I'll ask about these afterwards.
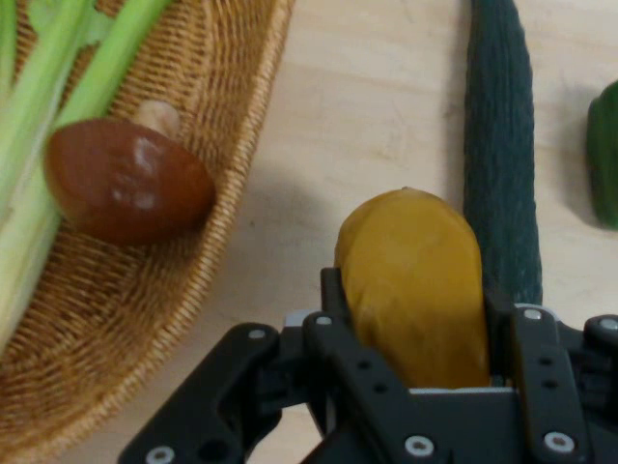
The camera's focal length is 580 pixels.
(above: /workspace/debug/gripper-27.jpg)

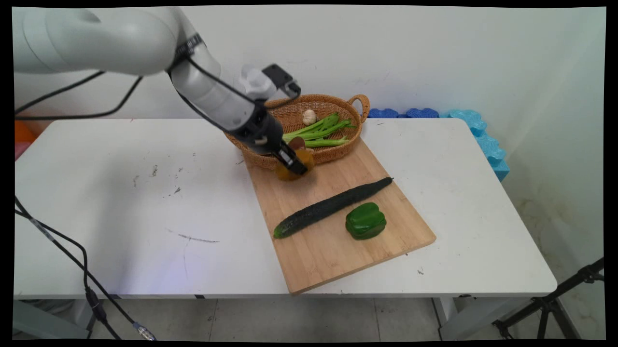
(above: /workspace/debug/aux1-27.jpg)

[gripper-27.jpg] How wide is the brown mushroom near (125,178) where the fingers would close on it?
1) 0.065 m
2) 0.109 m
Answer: 1)
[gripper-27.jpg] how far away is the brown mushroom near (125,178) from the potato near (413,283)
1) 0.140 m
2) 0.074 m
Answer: 1)
